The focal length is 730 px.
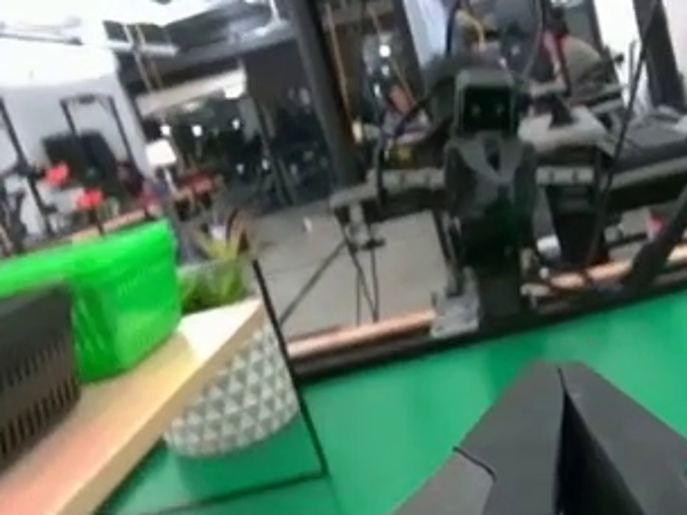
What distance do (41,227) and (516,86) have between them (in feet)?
14.703

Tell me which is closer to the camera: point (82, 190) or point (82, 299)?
point (82, 299)

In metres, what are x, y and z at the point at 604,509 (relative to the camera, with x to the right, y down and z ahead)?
(0.026, 0.026, 0.070)

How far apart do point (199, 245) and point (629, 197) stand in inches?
27.93

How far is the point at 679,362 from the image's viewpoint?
1.817 ft

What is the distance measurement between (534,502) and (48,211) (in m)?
4.937

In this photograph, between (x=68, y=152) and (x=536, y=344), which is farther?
(x=68, y=152)

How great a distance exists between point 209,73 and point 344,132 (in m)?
3.754

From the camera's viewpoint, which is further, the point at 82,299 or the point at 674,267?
the point at 674,267

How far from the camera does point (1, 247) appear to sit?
4444 mm

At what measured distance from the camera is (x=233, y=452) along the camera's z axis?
68.3 cm

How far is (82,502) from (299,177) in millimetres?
4681

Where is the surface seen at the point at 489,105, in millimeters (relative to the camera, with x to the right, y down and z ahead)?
(122, -127, 600)

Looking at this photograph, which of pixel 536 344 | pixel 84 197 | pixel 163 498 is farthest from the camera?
pixel 84 197

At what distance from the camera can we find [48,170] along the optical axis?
4728 mm

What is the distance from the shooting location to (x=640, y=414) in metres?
0.080

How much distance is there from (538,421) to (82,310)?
39.3cm

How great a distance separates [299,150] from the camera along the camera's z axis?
4.913 metres

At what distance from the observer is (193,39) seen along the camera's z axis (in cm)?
479.2

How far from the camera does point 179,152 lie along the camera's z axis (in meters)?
4.863

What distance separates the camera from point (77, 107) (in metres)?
4.771

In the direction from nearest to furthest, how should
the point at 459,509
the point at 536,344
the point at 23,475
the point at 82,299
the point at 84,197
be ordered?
the point at 459,509
the point at 23,475
the point at 82,299
the point at 536,344
the point at 84,197

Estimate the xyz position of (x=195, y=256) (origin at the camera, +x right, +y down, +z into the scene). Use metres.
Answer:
(-0.134, -0.001, 0.727)
